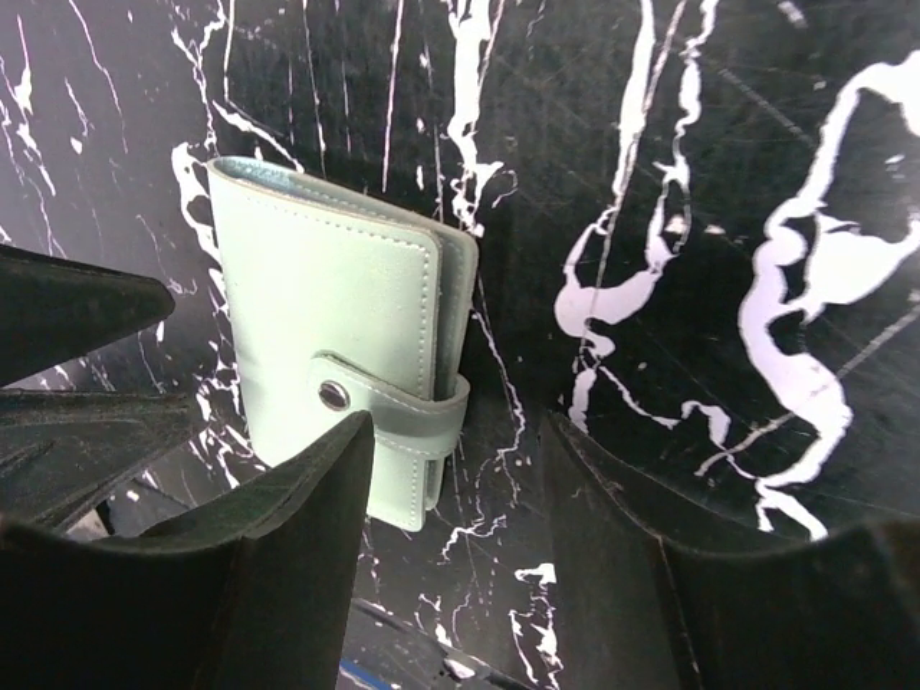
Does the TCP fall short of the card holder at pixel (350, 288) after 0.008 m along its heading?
Yes.

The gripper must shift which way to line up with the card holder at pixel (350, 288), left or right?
Should be left.

